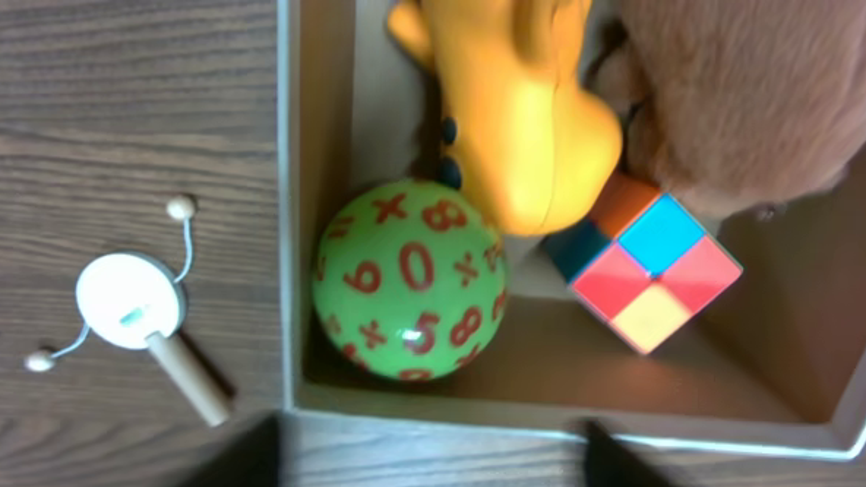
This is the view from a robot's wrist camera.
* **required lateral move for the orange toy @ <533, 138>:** Right
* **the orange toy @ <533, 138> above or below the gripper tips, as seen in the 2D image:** Above
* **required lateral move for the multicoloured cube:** Right
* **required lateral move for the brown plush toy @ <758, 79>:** Right
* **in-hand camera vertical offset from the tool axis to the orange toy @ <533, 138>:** 4.1 centimetres up
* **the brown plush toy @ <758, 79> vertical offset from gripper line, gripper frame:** 6.1 centimetres up
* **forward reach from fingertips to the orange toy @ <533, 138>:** 8.8 centimetres
